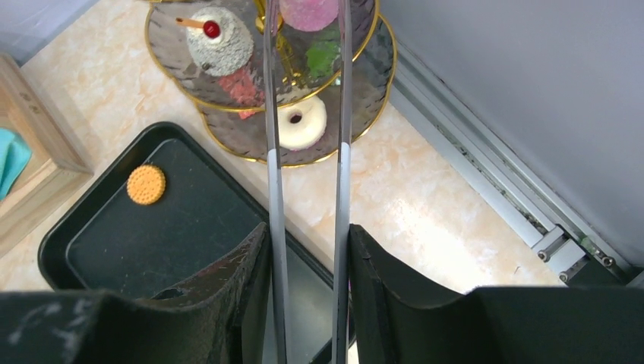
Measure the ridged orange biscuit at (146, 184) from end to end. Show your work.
Physical size ≈ 4.9 cm
Edges: (146, 164), (146, 205)
Size in the image = 205 − 164 = 41 px
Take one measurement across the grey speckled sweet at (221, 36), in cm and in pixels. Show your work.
Physical size ≈ 5.1 cm
Edges: (195, 63), (239, 19)
Size in the image = √((239 − 195)² + (63 − 19)²) = 62 px
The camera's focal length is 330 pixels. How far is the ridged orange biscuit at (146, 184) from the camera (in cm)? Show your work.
Depth = focal length × physical size / size in the image = 330 × 4.9 / 41 = 39.4 cm
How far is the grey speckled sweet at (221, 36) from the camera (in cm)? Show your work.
Depth = focal length × physical size / size in the image = 330 × 5.1 / 62 = 27.1 cm
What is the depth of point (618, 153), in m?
0.277
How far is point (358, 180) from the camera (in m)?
0.377
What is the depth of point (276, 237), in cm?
12.9
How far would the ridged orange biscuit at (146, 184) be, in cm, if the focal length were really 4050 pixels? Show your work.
Depth = focal length × physical size / size in the image = 4050 × 4.9 / 41 = 484.0 cm
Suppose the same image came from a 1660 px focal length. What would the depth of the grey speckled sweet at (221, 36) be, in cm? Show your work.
Depth = focal length × physical size / size in the image = 1660 × 5.1 / 62 = 136.5 cm
